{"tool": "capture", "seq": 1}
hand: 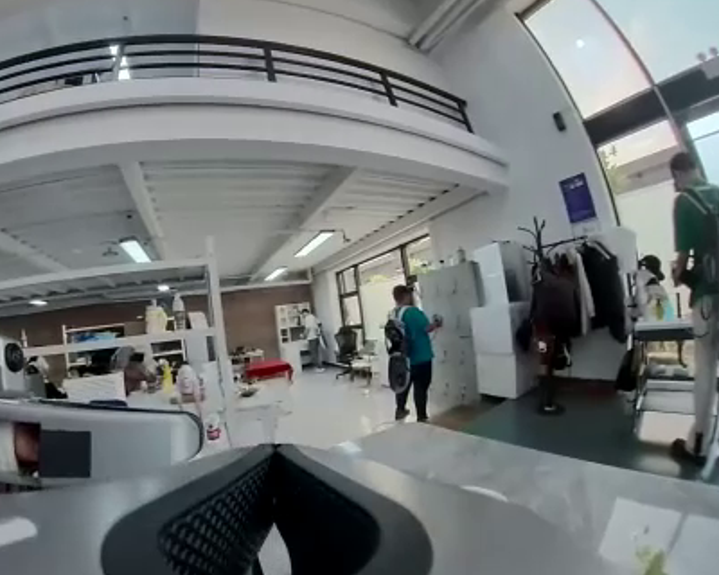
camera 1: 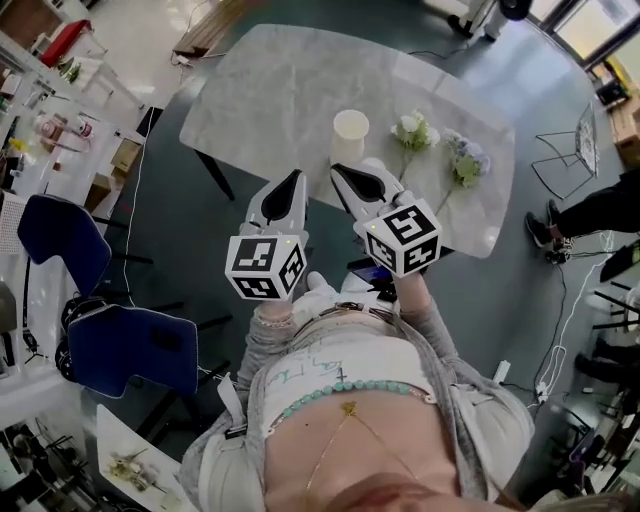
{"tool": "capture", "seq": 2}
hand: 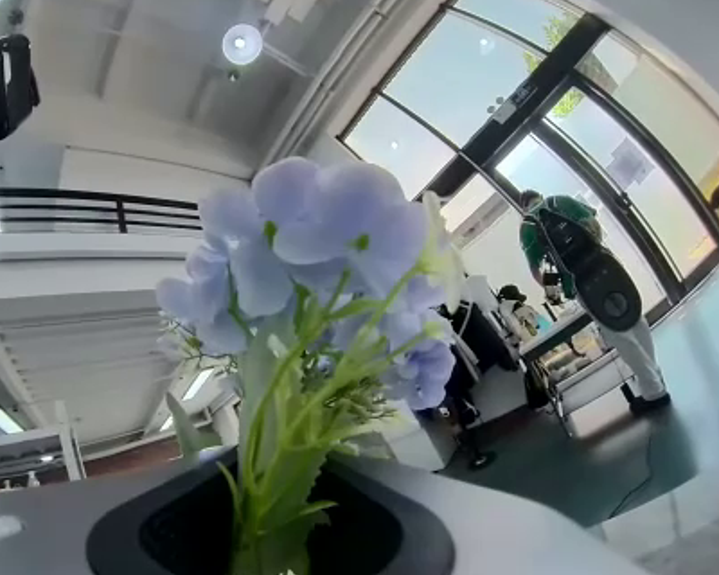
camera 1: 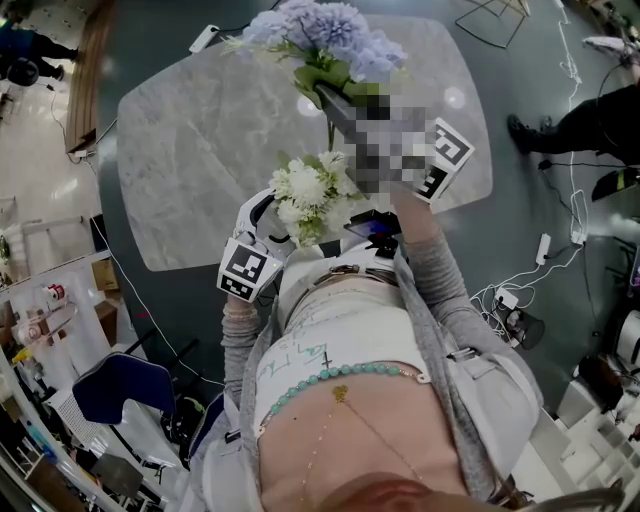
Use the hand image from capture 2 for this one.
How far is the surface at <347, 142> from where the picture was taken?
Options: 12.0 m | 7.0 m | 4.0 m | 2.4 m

4.0 m

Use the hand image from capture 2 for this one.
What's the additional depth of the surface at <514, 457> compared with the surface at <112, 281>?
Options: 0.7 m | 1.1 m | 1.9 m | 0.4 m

0.7 m

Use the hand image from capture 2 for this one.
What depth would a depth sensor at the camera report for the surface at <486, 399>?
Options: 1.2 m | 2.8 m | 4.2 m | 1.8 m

2.8 m

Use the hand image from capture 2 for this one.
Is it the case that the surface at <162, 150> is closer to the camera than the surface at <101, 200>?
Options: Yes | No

No

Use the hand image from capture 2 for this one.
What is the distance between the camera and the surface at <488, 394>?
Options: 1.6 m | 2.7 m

2.7 m

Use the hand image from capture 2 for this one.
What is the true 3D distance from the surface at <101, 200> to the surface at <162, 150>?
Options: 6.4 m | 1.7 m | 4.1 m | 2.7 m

1.7 m

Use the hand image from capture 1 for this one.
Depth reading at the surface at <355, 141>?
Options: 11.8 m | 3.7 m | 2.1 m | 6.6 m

2.1 m

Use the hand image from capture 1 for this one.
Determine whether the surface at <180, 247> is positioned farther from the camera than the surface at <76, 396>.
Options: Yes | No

Yes

